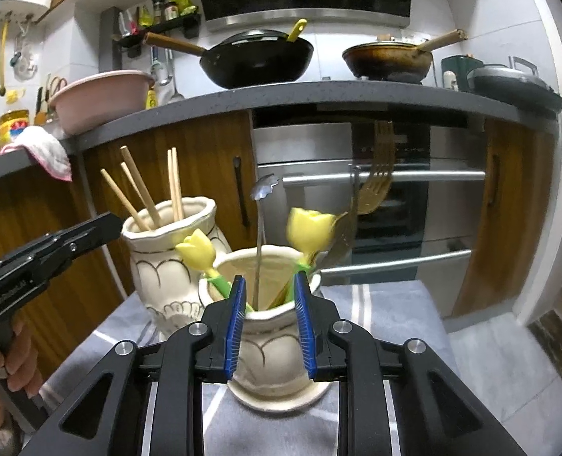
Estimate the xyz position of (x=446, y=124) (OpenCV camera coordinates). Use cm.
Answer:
(39.5, -24.0, 45.0)

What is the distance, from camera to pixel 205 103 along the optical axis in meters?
0.416

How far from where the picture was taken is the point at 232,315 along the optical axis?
9.3 cm

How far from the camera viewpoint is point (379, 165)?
0.138m

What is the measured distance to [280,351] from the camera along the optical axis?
13.2 centimetres

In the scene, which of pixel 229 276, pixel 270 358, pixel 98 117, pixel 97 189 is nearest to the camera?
pixel 270 358

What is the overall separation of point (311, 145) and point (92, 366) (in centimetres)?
51.5

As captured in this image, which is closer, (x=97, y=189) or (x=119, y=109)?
(x=119, y=109)

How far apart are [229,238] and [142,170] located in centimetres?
26.2

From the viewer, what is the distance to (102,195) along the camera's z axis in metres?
0.525

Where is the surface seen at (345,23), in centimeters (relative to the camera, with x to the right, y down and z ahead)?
(29.8, -89.3, 77.9)

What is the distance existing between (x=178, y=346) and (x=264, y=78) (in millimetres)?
716

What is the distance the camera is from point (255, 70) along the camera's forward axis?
57.4cm

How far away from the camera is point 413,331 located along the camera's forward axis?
22.5 centimetres

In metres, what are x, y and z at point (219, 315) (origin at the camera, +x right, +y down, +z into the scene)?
(-0.024, 0.035, 0.091)

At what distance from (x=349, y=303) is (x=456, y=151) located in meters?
0.463

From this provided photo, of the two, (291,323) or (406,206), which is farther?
(406,206)

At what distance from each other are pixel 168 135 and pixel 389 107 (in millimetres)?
484

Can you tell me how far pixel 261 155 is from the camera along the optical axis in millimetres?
483

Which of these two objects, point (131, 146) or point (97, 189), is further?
point (97, 189)

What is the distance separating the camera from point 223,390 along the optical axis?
18.9 cm

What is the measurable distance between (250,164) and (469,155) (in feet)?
1.746

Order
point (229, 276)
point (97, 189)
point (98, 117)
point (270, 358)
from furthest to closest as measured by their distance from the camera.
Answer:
point (97, 189), point (98, 117), point (229, 276), point (270, 358)
